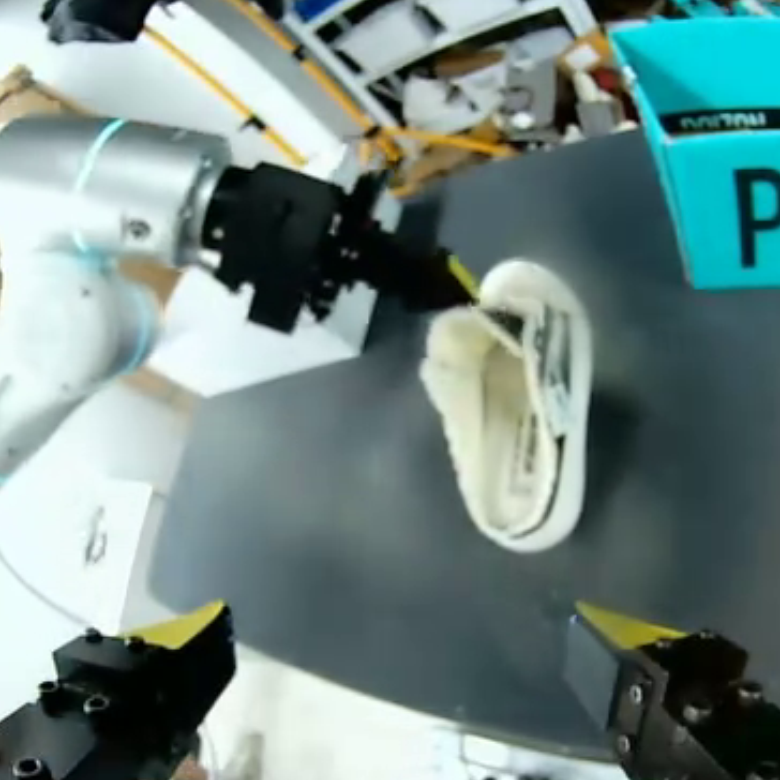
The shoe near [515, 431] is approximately 11.7 cm in width.
